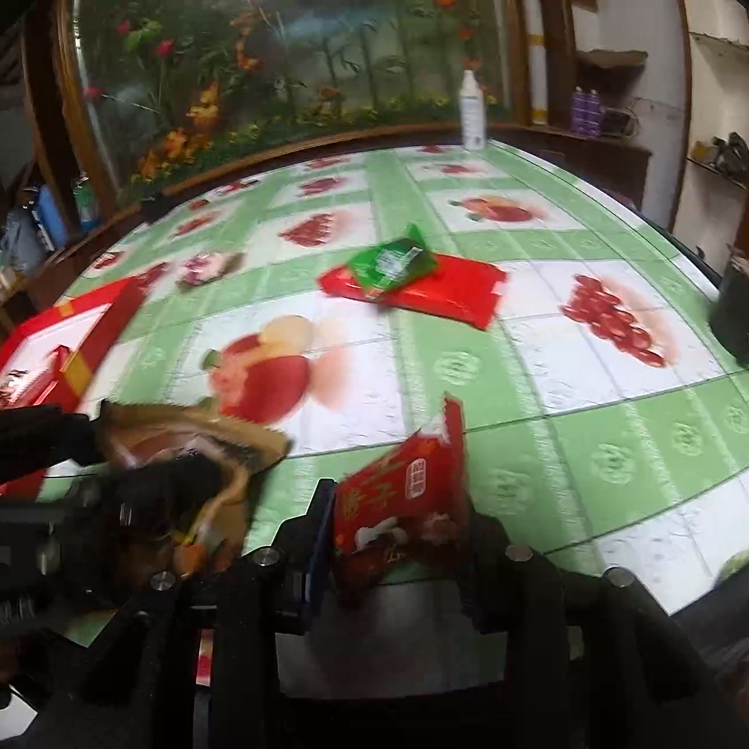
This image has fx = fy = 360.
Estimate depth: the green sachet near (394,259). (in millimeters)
It's 191 millimeters away.

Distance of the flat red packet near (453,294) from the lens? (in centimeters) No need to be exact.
Around 19 centimeters.

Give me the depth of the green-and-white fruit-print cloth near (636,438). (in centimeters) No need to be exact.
I'd say 13 centimeters.

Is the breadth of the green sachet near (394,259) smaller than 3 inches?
yes

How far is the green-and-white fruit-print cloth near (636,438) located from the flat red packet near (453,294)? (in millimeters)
123 millimeters or so.

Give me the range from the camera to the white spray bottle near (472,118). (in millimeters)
497 millimeters, roughly.

